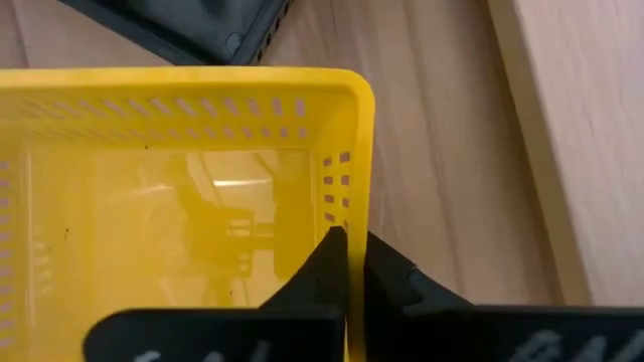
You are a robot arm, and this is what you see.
So how far is the spot at column 324, row 245 from the spot at column 211, row 304?
(1) 0.086 meters
(2) 0.151 meters
(1) 0.086 meters

So how far is the spot at column 350, row 322 from the spot at column 415, row 178?
(1) 0.158 meters
(2) 0.312 meters
(3) 0.613 meters
(4) 0.081 meters
(4) 0.081 meters

So how far is the spot at column 148, row 25 from the spot at column 462, row 261?
(1) 0.171 meters
(2) 0.085 meters
(3) 0.121 meters
(1) 0.171 meters

